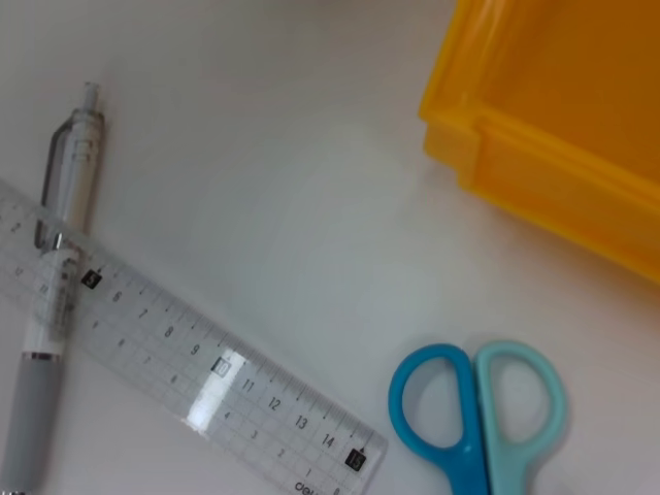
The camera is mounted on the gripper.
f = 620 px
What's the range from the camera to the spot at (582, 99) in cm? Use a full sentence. Judging by eye, the spot at (582, 99) is 22.0 cm from the camera.
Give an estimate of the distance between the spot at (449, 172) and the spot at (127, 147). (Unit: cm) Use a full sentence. distance from the spot at (449, 172) to the spot at (127, 147) is roughly 11.2 cm
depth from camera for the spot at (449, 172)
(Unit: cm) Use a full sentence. The distance from the camera to the spot at (449, 172) is 21.5 cm.
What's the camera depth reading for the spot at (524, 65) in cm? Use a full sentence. The spot at (524, 65) appears at a camera distance of 22.5 cm.
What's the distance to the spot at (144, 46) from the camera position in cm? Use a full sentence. The range from the camera to the spot at (144, 46) is 23.1 cm.
